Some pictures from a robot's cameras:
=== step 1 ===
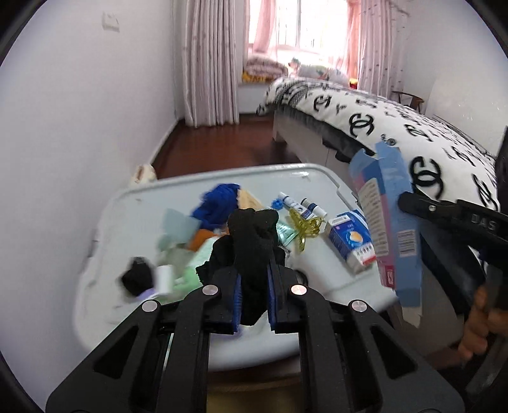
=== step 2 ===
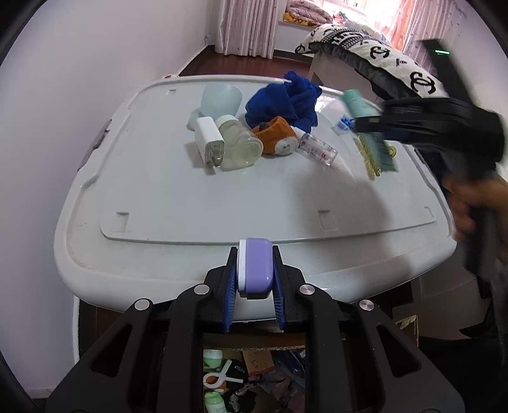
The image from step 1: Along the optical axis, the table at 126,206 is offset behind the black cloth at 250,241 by 1 foot.
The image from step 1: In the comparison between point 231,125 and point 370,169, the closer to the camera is point 370,169.
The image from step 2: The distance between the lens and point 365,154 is 1 foot.
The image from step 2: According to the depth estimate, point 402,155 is 1 foot from the camera.
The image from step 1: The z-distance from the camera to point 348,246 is 1 foot.
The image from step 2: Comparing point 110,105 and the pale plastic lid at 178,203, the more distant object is point 110,105.
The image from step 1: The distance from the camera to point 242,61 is 6 feet.
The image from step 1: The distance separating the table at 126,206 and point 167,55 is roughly 6 feet.
